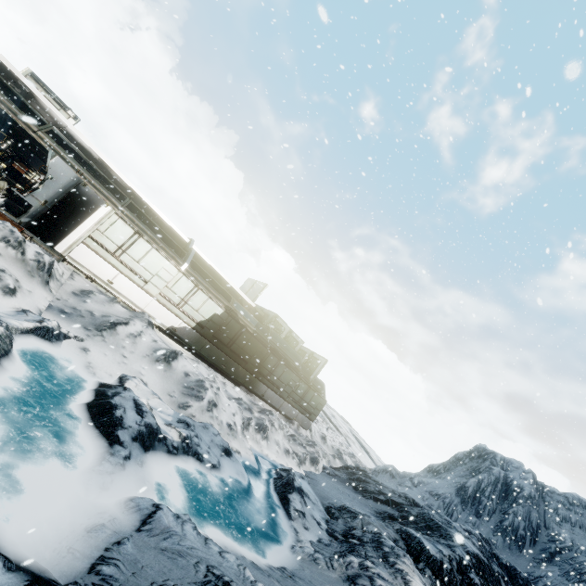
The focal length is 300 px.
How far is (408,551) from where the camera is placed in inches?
382

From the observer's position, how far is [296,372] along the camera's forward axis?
66.3 ft

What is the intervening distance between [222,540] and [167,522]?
1723 millimetres

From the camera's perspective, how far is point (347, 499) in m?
13.9

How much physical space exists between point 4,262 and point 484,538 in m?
27.2

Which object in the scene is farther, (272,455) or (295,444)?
(295,444)

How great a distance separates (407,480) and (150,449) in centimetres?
3085

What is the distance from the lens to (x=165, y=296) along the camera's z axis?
14274 mm

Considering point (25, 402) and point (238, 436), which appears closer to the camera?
point (25, 402)

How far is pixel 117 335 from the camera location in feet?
31.4

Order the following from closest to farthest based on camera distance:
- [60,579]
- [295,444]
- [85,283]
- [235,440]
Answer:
[60,579]
[235,440]
[85,283]
[295,444]

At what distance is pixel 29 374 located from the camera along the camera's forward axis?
5.74 metres

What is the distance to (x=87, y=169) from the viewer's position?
16076 mm

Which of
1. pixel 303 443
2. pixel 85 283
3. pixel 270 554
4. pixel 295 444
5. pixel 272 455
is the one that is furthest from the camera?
pixel 303 443

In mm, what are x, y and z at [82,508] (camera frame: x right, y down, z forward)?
(-2717, 2780, 3816)

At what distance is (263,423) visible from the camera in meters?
13.1

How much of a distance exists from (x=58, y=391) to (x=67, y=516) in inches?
131

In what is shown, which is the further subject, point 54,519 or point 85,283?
point 85,283

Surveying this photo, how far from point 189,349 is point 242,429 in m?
5.82

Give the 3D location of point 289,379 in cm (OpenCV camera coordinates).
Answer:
(-22, 576, 1962)

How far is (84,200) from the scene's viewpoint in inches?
473

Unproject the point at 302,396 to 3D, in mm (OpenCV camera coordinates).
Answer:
(668, 7195, 20545)

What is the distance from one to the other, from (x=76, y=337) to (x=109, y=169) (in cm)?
1000
